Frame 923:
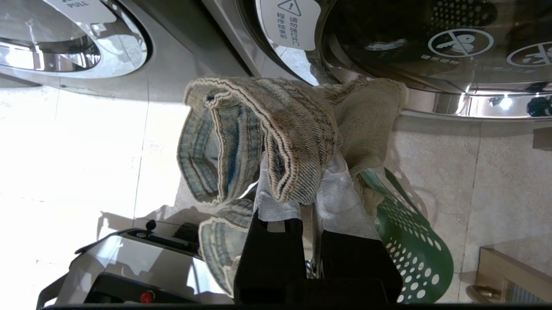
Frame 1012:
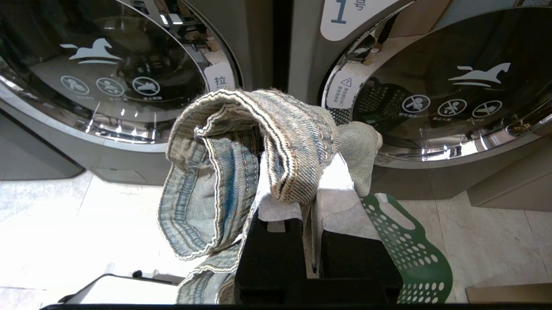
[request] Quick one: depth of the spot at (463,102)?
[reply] ~0.561 meters
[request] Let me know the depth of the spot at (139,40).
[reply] ~0.490 meters
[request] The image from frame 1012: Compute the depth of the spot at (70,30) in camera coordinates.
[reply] ~0.475 meters
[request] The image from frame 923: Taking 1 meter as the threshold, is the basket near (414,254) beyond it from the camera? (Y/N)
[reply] N
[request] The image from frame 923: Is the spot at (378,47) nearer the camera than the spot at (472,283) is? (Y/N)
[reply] Y
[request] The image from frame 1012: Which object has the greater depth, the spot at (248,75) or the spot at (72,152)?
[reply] the spot at (72,152)
